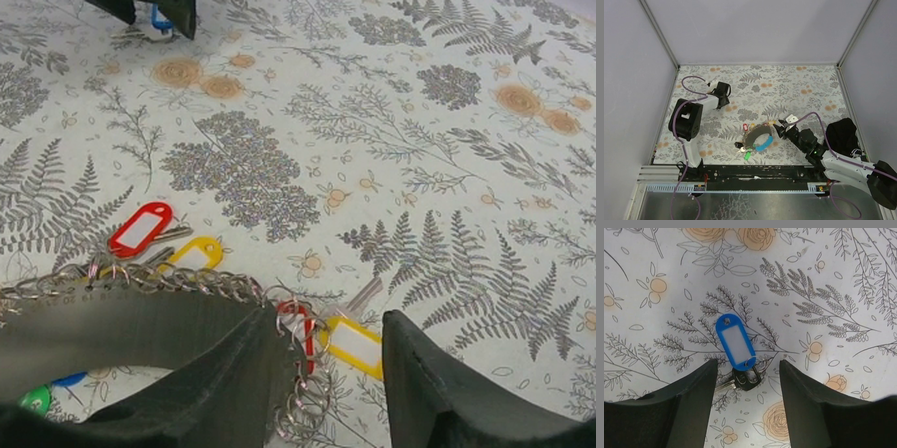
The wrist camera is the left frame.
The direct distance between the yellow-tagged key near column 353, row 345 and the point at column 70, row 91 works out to 0.29 m.
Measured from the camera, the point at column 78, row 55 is 0.43 m away.
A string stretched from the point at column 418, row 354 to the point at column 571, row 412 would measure 0.22 m.
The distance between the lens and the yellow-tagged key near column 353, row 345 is 0.28 m.
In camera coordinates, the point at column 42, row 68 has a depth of 0.42 m.
